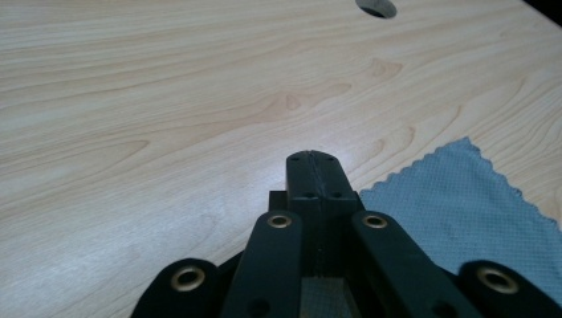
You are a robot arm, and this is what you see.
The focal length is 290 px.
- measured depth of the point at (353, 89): 9.5 in.
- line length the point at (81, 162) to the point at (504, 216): 10.9 in.
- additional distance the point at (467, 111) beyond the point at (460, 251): 2.9 in.
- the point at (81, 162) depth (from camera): 6.5 in.
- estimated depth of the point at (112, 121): 7.2 in.
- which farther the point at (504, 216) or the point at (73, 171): The point at (504, 216).
